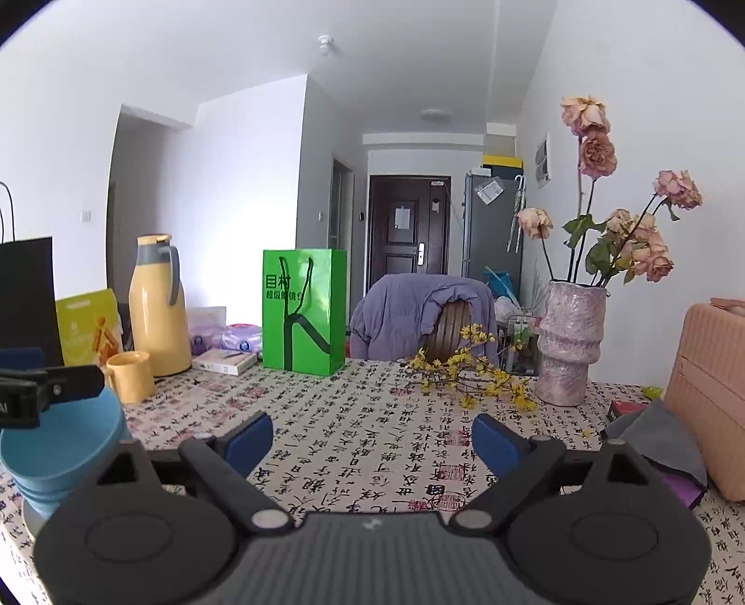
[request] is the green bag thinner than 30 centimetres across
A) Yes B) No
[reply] A
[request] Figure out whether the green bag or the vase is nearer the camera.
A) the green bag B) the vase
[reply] B
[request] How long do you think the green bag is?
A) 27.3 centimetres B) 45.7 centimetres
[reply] A
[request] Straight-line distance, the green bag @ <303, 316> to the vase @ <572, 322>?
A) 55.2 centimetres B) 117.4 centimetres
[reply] A
